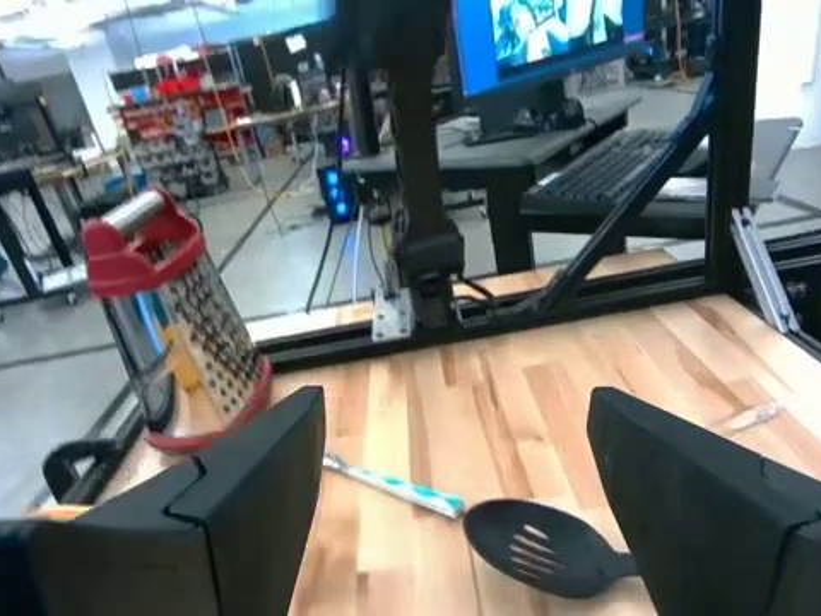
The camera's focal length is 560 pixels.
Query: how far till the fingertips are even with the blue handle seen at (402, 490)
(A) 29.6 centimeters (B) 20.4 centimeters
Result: A
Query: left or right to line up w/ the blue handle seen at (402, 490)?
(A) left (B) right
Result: A
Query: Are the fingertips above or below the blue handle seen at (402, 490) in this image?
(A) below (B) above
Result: B
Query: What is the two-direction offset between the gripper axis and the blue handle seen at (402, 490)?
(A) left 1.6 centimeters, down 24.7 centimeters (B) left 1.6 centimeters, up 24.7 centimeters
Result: A
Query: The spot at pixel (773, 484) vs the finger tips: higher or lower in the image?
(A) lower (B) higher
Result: A
